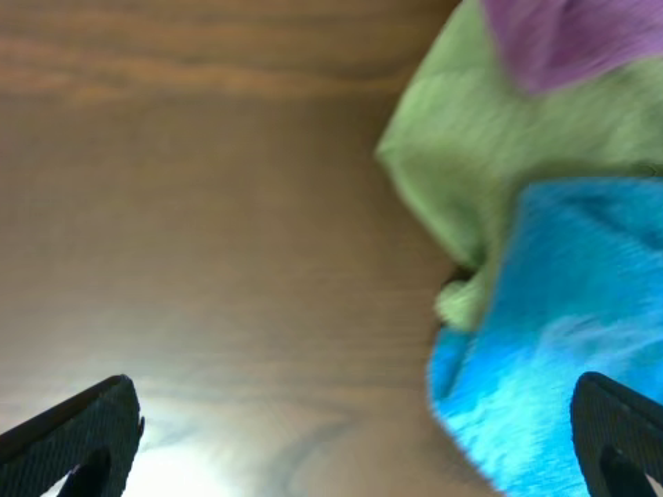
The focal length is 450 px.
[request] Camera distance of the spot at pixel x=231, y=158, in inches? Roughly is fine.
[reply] 10 in
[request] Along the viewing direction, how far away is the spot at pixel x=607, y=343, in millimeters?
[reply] 180 mm
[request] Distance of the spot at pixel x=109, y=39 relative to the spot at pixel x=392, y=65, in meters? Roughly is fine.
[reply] 0.16 m
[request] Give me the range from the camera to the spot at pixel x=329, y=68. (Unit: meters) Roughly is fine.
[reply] 0.26 m
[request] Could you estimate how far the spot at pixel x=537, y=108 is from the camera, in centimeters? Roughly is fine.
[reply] 21 cm
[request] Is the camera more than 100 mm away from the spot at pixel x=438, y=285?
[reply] yes
